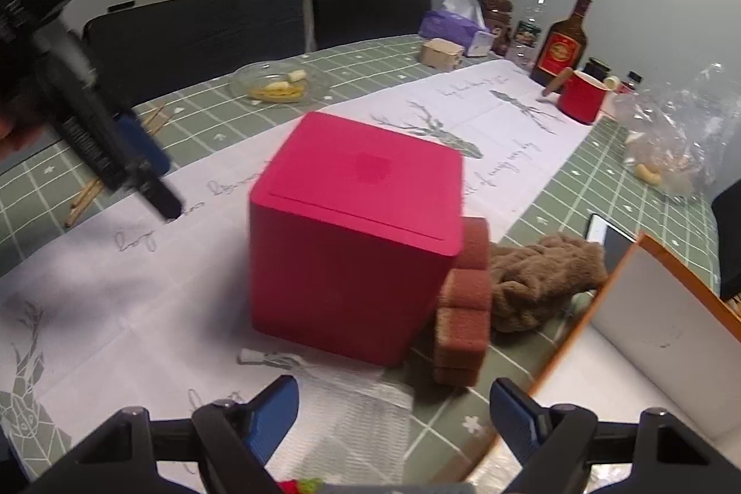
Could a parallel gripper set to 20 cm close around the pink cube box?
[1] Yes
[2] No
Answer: [1]
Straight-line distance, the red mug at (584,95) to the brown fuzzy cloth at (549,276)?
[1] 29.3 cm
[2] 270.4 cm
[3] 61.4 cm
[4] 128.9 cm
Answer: [3]
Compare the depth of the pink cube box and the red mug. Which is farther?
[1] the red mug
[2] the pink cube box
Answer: [1]
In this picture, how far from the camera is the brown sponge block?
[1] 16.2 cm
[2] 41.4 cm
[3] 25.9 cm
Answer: [3]
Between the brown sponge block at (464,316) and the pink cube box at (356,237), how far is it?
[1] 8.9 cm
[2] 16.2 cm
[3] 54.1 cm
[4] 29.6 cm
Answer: [1]
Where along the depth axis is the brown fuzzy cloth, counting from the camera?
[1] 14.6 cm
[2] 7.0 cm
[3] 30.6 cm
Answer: [3]
